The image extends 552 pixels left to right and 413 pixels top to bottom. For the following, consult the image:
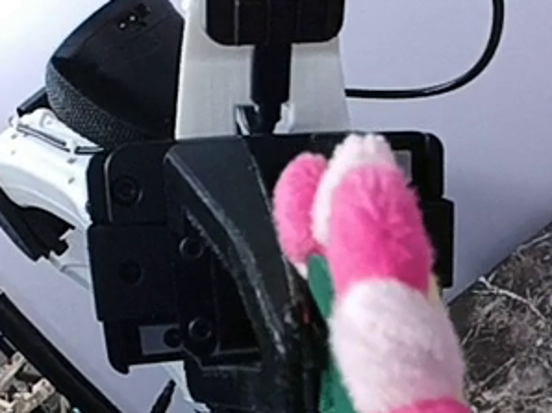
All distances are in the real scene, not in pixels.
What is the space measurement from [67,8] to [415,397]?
0.738 m

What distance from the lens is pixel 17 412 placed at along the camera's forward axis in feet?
4.052

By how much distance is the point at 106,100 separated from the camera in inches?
9.16

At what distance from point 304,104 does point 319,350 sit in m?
0.093

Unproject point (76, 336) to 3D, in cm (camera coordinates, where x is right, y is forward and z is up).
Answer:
(-26.3, 79.1, -16.3)

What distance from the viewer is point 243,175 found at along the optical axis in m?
0.137

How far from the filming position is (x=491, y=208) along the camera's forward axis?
727 millimetres

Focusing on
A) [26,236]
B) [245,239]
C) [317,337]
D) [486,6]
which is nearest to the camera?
[317,337]

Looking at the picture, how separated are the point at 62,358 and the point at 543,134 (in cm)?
67.3

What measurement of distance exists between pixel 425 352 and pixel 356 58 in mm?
676

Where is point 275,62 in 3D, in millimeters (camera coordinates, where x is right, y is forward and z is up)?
(-1, 167, 38)

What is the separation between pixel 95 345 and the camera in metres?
0.793

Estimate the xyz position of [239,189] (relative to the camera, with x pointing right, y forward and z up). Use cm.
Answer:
(-0.8, 13.2, 0.3)

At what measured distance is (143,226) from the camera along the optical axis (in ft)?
0.554

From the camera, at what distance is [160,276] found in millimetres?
173

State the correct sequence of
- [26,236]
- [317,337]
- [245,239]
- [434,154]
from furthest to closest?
[26,236]
[434,154]
[245,239]
[317,337]

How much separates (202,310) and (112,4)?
12.8 centimetres

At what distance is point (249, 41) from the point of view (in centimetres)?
16.0

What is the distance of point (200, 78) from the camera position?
0.576ft

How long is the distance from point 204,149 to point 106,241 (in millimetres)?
44

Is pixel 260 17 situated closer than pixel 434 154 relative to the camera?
Yes

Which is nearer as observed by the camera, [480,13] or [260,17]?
[260,17]
